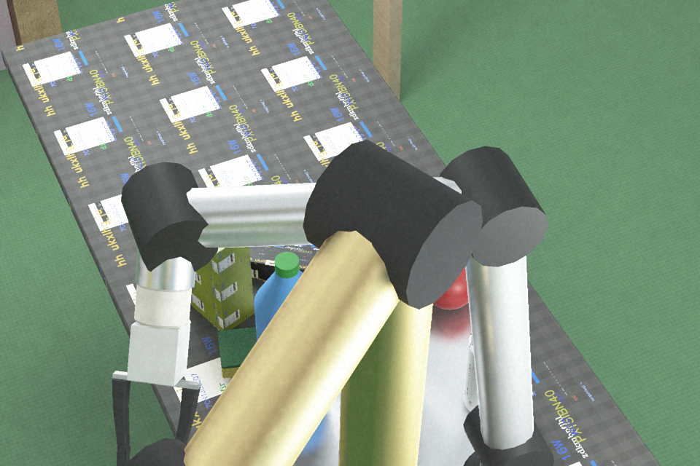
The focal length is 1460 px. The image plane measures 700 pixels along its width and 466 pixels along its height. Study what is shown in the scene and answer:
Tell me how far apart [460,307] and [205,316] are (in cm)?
37.0

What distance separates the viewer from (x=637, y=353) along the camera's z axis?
3090mm

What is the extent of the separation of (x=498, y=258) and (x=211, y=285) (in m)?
0.67

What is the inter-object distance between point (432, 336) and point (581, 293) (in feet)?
3.81

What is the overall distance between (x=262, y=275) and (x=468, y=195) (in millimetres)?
757

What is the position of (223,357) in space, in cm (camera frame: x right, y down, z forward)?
(-17.7, 17.4, 204.8)

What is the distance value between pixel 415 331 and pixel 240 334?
0.78 metres

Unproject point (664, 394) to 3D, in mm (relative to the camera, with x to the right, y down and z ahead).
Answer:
(649, 333, 3018)

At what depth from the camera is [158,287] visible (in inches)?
60.97

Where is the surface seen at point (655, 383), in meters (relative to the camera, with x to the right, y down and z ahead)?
(0.635, 0.312, 3.037)

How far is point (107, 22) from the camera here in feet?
8.51

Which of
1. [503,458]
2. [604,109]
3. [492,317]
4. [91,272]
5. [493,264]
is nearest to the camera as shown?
[493,264]

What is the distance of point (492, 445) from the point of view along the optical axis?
1804 millimetres

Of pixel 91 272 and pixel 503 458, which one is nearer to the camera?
pixel 503 458

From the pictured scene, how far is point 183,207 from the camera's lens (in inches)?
60.03

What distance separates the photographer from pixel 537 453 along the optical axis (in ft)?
5.90

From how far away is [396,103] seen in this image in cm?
244.7

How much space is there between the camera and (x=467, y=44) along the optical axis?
3773 mm

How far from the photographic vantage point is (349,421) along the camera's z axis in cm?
143.3

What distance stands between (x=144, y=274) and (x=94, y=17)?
242.1cm

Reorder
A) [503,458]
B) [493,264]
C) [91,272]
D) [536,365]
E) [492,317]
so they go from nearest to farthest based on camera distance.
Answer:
1. [493,264]
2. [492,317]
3. [503,458]
4. [536,365]
5. [91,272]

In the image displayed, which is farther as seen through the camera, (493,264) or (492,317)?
(492,317)

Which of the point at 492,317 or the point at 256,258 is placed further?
the point at 256,258
